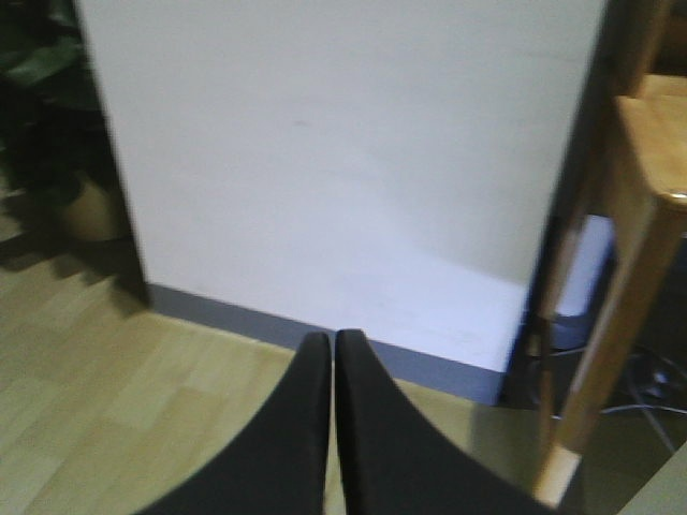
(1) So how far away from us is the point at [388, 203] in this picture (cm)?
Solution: 102.8 cm
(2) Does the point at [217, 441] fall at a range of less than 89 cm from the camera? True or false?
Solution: false
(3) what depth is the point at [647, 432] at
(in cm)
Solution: 120.1 cm
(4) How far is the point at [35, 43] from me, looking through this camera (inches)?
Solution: 45.5 in
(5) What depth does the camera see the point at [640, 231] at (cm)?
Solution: 62.1 cm
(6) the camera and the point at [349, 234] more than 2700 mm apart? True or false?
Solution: false
